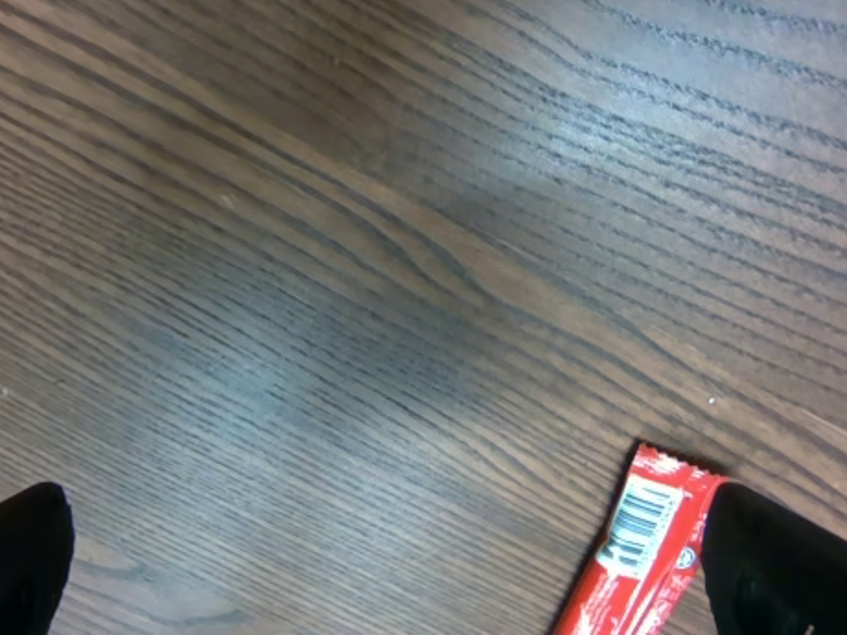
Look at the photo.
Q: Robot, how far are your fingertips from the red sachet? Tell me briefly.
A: About 139 mm straight-line.
